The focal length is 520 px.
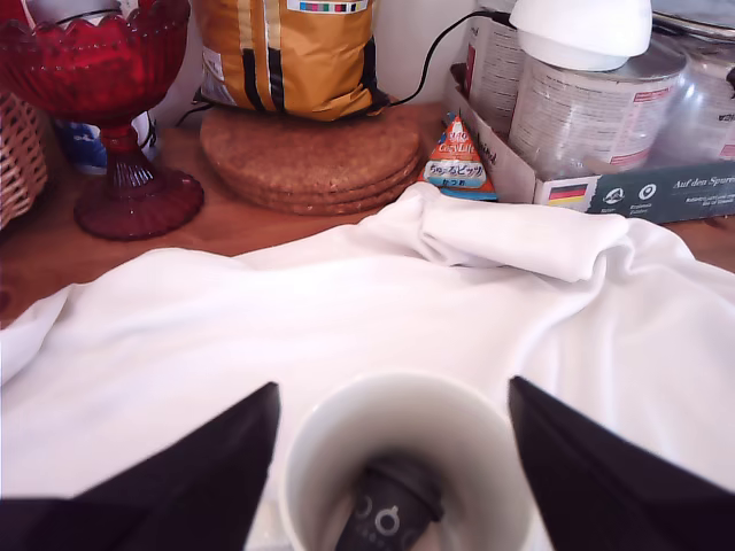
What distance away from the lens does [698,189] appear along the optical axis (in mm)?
386

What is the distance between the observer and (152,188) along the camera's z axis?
37.9cm

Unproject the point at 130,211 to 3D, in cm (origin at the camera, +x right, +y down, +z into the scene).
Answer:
(-17.1, -4.4, 36.9)

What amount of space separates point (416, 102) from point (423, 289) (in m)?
0.27

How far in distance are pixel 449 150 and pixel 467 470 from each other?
0.922ft

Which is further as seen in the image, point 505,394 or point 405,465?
point 505,394

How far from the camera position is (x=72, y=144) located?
1.342 ft

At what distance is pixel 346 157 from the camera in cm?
40.2

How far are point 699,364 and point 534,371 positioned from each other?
3.71 inches

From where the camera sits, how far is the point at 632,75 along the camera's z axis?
0.32 m

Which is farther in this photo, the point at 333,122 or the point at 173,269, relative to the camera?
the point at 333,122

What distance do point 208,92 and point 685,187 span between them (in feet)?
1.25

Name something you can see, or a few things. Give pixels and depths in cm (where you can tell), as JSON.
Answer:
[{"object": "red glass footed bowl", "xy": [103, 68]}, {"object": "grey coffee capsule", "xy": [389, 505], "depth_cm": 20.2}]

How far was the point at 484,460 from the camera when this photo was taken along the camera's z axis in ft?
0.61

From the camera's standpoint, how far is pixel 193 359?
0.925ft

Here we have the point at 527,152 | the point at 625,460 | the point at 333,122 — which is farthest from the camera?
the point at 333,122

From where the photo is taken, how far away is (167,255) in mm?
320

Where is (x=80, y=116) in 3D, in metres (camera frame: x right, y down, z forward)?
(-0.175, -0.095, 0.315)
